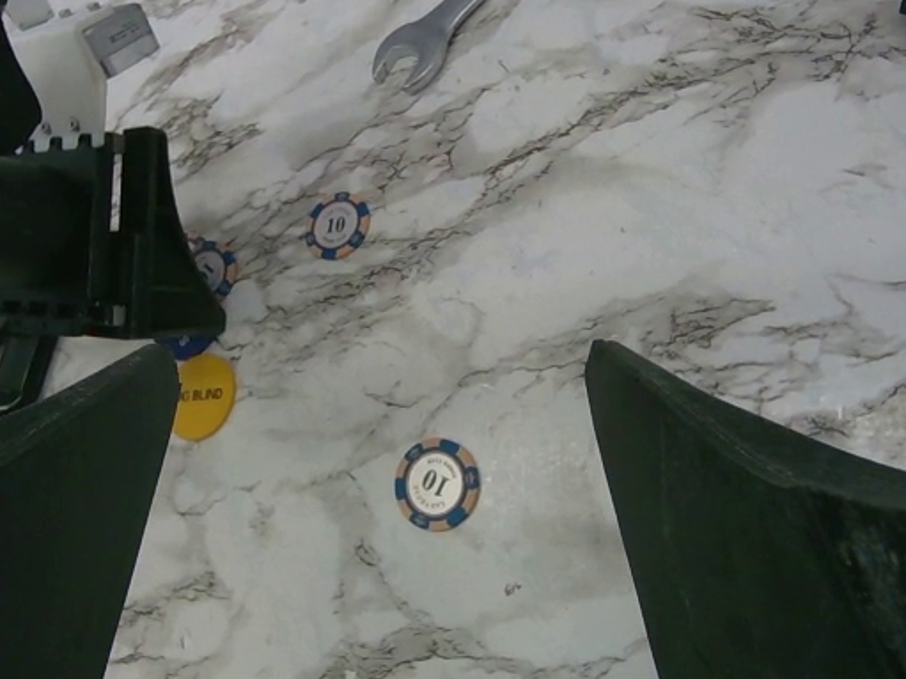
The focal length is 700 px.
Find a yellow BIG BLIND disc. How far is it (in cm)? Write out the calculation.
Pixel: (204, 406)
Edge pixels: (202, 438), (210, 355)
Span in the image = √((210 - 202)² + (438 - 355)²) = 83 px
Actual span ≈ 4.6 cm
Depth = focal length × actual span / span in the image = 700 × 4.6 / 83 = 38.8 cm
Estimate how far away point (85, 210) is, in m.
0.309
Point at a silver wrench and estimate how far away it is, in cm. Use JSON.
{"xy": [422, 39], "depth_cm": 40.1}
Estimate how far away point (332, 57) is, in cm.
43.9
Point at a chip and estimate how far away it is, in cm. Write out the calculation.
Pixel: (437, 470)
Edge pixels: (437, 438), (437, 530)
Span in the image = 530 - 438 = 92 px
Actual span ≈ 4.0 cm
Depth = focal length × actual span / span in the image = 700 × 4.0 / 92 = 30.4 cm
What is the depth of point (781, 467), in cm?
8.0
